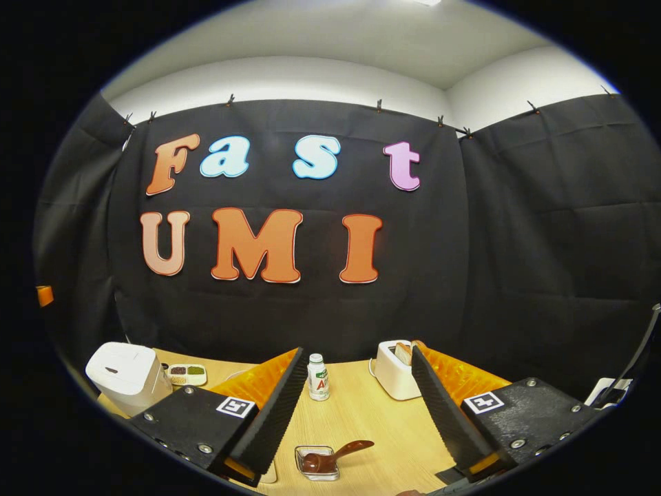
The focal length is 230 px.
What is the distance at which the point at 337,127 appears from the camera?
918 millimetres

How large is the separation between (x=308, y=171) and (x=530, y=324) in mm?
1214

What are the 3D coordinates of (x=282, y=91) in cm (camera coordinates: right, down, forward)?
(-31.0, -100.7, 94.9)

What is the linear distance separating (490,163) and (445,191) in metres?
0.366

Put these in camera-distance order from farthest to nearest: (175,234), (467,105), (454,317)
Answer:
(467,105)
(454,317)
(175,234)

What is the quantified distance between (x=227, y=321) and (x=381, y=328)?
26.16 inches

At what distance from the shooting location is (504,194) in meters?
0.840

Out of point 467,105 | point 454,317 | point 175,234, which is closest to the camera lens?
point 175,234

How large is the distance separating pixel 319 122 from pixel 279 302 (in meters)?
0.930

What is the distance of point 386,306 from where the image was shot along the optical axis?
35.84 inches

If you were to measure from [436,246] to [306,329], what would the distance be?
73.2 cm

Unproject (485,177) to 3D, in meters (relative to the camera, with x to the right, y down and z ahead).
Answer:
(0.856, -0.466, 0.973)

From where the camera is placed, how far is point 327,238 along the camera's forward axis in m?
0.879

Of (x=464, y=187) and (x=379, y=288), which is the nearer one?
(x=379, y=288)

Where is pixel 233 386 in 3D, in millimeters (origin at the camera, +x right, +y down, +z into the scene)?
(-52, 78, 84)

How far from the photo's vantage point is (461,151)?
1129 millimetres

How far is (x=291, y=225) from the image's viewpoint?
85.5cm

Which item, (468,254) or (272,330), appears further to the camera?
(468,254)

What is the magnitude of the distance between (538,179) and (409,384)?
109.9 centimetres

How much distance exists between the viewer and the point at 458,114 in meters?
1.242

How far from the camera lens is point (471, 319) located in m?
0.922

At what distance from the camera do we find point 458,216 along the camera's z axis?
1032mm
